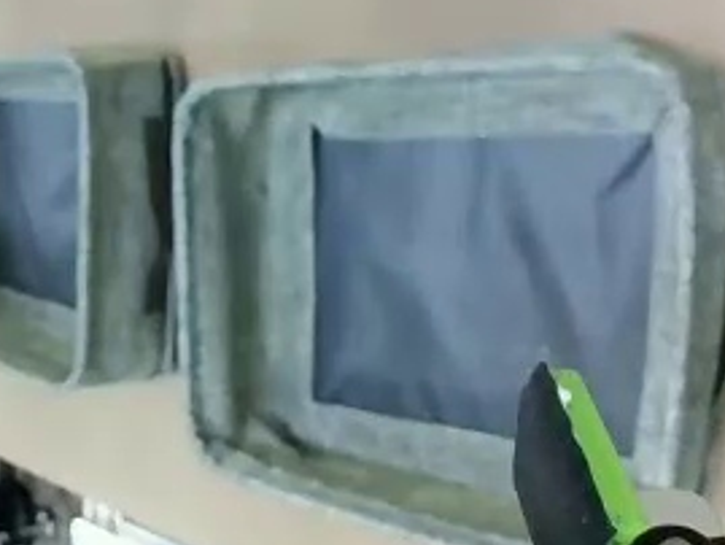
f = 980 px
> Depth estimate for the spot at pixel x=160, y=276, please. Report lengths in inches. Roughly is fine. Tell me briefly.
About 25 inches.
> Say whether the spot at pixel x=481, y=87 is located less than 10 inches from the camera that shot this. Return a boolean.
False
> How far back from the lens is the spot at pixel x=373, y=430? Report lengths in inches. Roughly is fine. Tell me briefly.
22 inches or so.
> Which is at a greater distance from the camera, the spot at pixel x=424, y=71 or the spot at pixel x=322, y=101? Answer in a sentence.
The more distant is the spot at pixel x=322, y=101.
